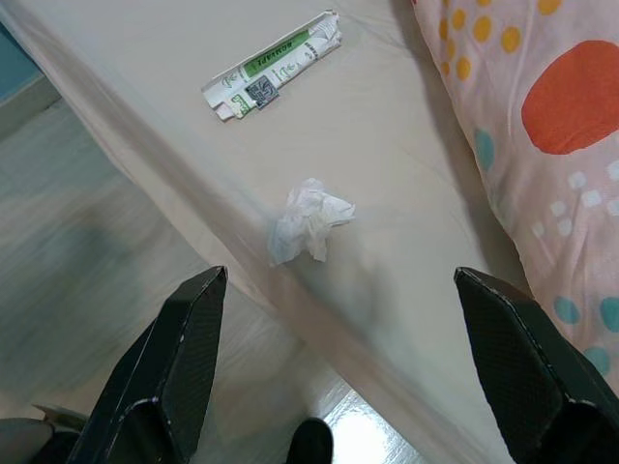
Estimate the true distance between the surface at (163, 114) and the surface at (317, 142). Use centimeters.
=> I get 15 centimeters.
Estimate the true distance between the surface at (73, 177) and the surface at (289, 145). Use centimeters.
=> I get 73 centimeters.
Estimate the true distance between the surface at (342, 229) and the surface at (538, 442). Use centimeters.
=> I get 25 centimeters.
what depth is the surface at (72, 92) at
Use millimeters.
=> It's about 516 millimeters away.
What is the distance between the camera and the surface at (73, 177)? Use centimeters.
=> About 88 centimeters from the camera.
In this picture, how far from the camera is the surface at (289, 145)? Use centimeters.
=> 35 centimeters from the camera.
